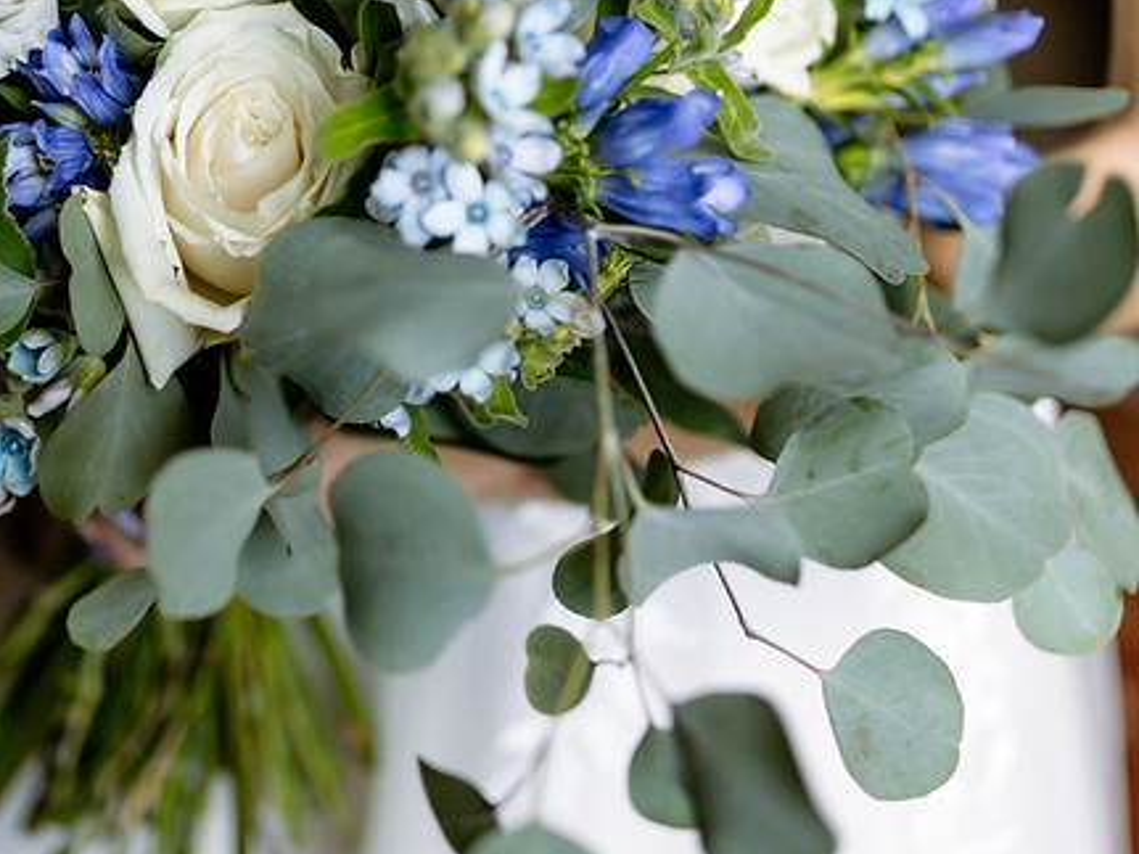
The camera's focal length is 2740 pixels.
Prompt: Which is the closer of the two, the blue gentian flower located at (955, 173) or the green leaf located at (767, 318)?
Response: Going with the green leaf.

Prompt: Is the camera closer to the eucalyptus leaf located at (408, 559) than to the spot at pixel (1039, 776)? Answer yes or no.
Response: Yes.

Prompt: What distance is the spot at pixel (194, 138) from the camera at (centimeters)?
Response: Maybe 62 centimetres.

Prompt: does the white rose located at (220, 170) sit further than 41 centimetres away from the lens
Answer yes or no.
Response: Yes.

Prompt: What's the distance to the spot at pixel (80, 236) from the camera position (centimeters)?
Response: Maybe 64 centimetres.

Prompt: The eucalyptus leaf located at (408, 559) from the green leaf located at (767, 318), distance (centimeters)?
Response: They're about 9 centimetres apart.

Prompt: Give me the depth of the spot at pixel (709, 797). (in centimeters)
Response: The spot at pixel (709, 797) sits about 58 centimetres away.

